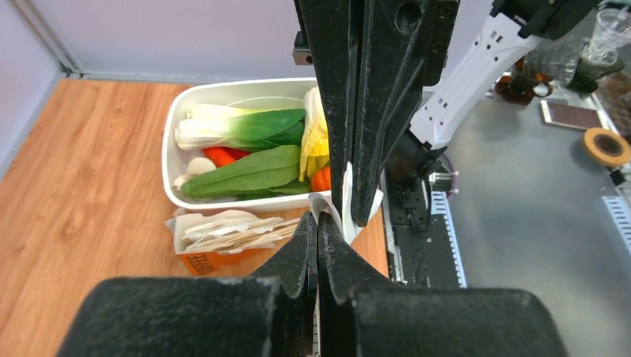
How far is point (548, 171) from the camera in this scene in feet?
2.253

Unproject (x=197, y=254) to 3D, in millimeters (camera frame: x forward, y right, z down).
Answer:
(430, -166, 98)

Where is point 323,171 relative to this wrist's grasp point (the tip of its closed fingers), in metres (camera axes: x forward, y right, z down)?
(0.408, 0.005, -0.035)

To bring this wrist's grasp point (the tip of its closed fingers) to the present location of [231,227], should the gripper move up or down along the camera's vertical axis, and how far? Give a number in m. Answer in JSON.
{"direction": "down", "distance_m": 0.049}

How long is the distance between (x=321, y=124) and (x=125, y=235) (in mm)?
391

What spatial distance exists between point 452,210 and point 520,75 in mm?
387

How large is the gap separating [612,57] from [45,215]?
1.243 metres

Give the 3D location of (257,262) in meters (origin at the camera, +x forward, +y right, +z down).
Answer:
(0.541, -0.107, 0.137)

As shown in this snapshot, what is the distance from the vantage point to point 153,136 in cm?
66.2

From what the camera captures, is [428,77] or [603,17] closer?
[428,77]

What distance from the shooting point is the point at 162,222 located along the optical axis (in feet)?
1.865

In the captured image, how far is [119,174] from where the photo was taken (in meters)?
0.611

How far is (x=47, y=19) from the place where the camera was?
0.673 metres

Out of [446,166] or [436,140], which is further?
[446,166]

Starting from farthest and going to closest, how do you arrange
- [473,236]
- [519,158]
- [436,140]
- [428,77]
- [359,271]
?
[519,158] → [473,236] → [436,140] → [428,77] → [359,271]

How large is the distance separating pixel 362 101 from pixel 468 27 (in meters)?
0.737

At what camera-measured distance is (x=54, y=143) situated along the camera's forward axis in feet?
2.085

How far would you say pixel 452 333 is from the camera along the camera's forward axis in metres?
0.030

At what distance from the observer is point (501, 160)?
0.693 m

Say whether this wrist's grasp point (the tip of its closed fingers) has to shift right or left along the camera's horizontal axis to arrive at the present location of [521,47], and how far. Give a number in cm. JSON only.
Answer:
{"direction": "right", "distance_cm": 24.8}

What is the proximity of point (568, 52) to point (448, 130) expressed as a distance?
0.445m

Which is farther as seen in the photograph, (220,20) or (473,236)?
(220,20)

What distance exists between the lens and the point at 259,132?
0.589 m

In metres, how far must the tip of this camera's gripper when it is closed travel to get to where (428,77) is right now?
0.088

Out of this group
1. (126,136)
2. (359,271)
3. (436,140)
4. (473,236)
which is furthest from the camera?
(126,136)

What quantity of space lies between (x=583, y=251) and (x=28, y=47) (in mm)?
1183

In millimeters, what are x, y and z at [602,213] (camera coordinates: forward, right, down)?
(643, 568, 64)
